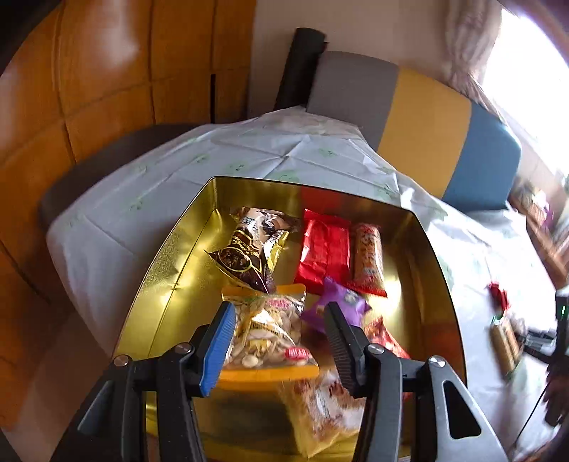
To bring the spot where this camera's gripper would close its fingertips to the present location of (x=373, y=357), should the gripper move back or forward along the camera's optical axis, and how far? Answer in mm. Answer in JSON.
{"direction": "back", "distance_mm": 62}

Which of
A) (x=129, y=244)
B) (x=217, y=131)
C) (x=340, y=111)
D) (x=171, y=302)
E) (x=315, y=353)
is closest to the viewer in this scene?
(x=315, y=353)

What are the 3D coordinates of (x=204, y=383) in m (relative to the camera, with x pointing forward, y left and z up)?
(0.062, 0.026, -0.047)

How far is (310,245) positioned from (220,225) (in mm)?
115

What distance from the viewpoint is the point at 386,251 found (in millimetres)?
263

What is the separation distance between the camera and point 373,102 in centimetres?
73.1

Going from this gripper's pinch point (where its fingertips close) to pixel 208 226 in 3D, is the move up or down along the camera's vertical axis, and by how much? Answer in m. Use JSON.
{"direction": "up", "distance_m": 0.062}

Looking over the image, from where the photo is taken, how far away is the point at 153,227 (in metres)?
0.263

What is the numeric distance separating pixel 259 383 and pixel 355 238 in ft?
0.606

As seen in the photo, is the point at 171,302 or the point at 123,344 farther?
the point at 171,302

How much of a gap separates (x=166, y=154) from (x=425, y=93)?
1009 mm

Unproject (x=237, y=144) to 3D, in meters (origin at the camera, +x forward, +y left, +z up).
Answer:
(0.451, 0.095, 0.235)

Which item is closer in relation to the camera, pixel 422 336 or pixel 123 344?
pixel 123 344

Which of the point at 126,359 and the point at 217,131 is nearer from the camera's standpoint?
the point at 126,359

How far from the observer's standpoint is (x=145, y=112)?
0.617 meters

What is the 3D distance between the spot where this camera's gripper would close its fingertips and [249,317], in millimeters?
51

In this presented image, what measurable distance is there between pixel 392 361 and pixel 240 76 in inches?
57.24

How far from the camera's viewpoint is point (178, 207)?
0.968ft

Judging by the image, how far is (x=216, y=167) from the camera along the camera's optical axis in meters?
0.376

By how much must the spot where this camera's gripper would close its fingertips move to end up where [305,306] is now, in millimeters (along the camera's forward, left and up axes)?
(73, -25, -21)

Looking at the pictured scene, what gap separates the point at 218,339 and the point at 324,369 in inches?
3.81

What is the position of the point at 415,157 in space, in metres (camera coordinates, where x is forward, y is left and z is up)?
(0.769, -0.601, 0.399)

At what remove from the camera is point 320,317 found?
16.4cm

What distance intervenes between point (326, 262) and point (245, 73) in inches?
54.24

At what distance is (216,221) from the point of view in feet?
0.894

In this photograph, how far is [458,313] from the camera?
208 millimetres

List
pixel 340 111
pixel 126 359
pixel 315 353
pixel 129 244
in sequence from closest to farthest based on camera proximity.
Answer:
pixel 126 359 < pixel 315 353 < pixel 129 244 < pixel 340 111
